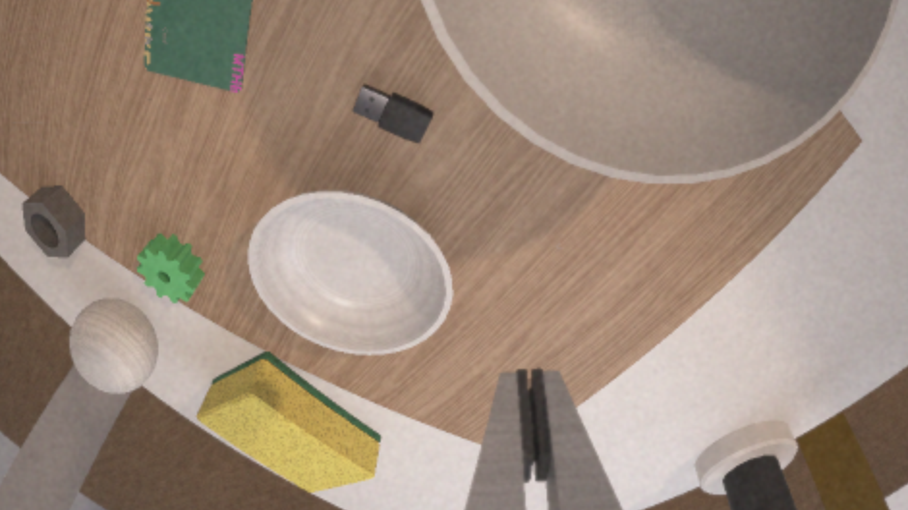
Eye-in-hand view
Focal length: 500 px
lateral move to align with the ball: left 0.225 m
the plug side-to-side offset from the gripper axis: left 0.046 m
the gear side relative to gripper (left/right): left
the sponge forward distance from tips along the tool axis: 0.082 m
